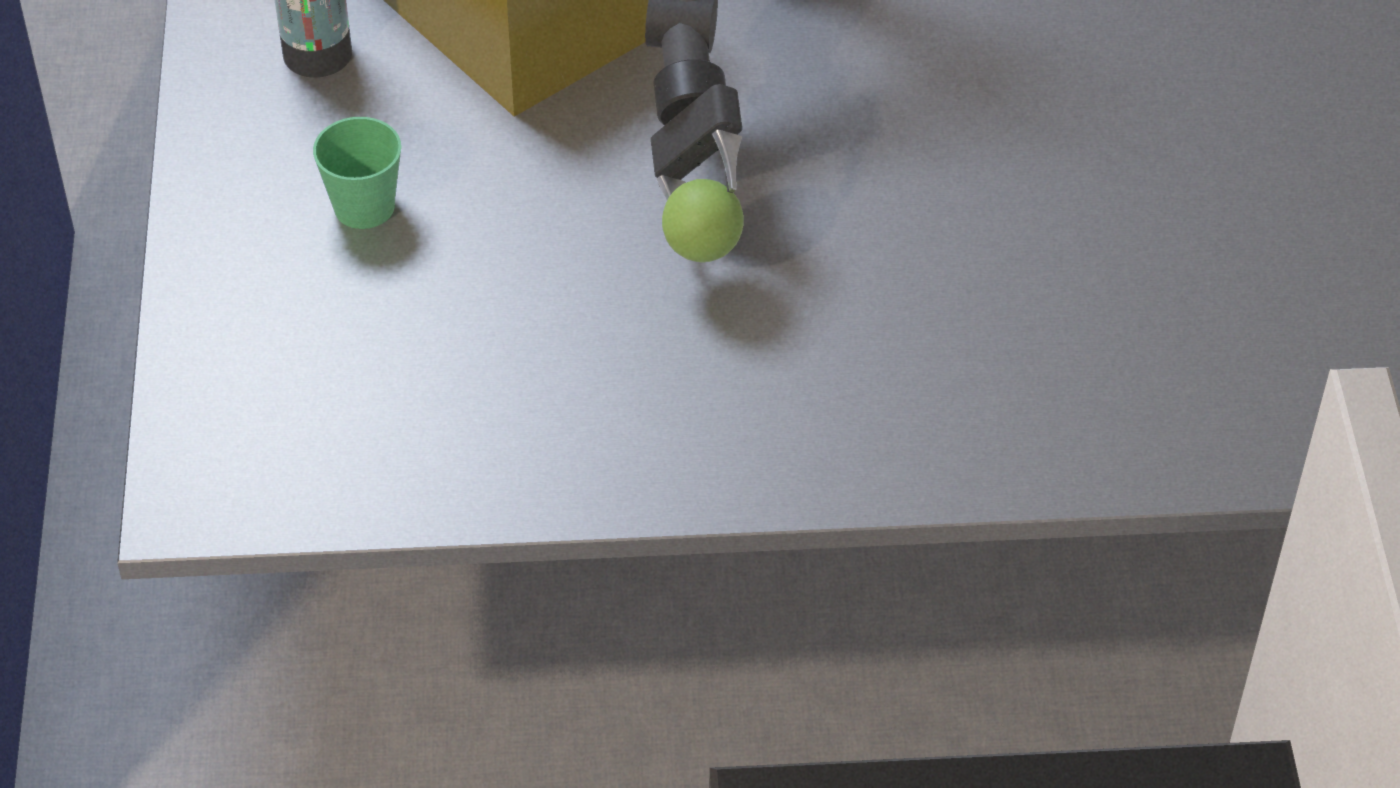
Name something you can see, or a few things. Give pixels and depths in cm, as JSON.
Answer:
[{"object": "cup", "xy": [359, 169], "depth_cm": 300.6}]

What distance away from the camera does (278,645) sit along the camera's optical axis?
11.156ft

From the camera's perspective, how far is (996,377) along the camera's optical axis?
2.859 m

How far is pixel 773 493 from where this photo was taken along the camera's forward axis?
9.071ft

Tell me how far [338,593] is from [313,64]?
2.246 feet

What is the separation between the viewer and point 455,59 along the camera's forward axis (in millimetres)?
3133

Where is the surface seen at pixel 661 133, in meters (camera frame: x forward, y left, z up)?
(2.952, 0.039, 0.267)

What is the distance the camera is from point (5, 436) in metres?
3.305

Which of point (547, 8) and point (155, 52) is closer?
point (547, 8)

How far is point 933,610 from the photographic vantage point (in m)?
3.438

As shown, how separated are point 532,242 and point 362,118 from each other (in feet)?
0.709

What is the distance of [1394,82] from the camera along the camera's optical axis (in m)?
3.131

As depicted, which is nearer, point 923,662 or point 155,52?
point 923,662

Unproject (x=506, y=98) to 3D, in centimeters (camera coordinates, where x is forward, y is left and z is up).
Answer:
(308.1, 20.7, 31.6)

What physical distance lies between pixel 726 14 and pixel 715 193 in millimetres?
408

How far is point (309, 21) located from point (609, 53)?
1.069 feet

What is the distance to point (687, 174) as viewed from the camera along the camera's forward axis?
295.5 cm

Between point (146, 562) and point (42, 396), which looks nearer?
point (146, 562)
